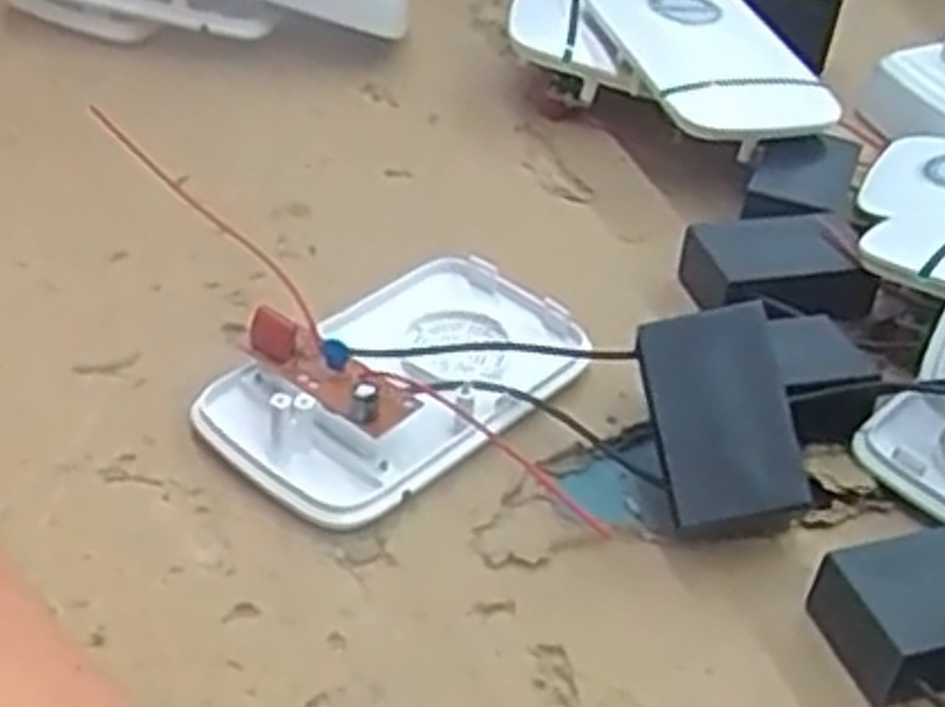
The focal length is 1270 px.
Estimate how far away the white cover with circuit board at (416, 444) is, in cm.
31.3
